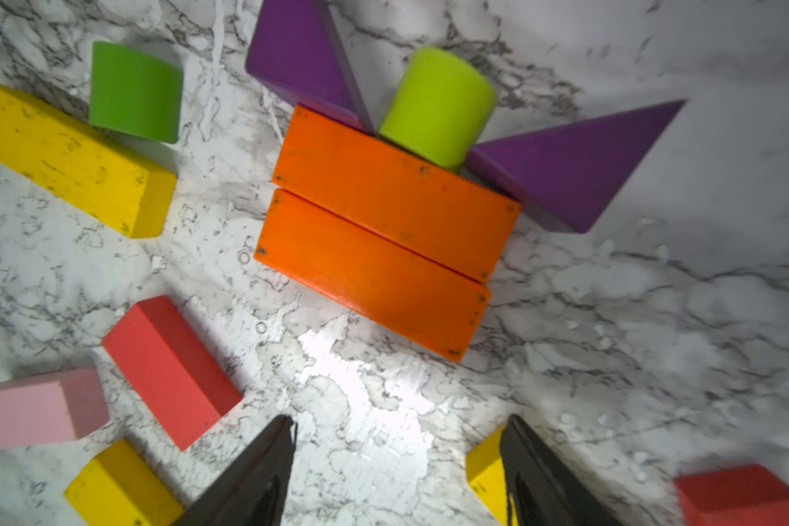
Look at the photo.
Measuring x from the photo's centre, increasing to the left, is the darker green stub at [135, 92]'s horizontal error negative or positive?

positive

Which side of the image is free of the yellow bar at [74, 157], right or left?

right

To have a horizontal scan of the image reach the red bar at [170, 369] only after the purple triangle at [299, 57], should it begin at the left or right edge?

right

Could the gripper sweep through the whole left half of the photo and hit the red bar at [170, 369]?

yes

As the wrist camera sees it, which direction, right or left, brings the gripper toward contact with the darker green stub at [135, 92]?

left

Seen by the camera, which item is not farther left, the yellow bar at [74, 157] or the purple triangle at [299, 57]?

the purple triangle

